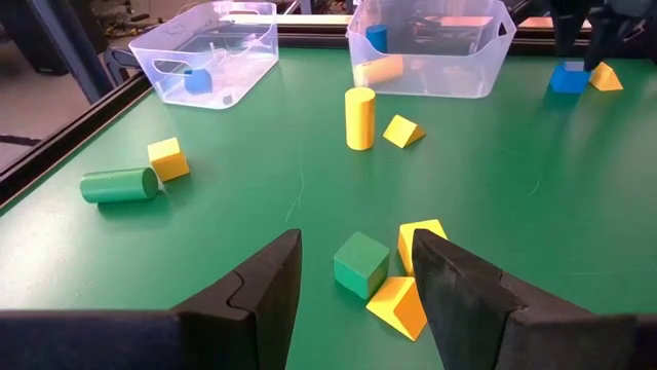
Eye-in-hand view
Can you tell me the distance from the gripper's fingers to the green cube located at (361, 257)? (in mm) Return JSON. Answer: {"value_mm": 126}
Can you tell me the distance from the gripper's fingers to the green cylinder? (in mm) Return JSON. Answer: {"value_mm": 300}
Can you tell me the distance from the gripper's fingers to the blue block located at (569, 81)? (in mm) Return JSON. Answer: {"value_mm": 447}
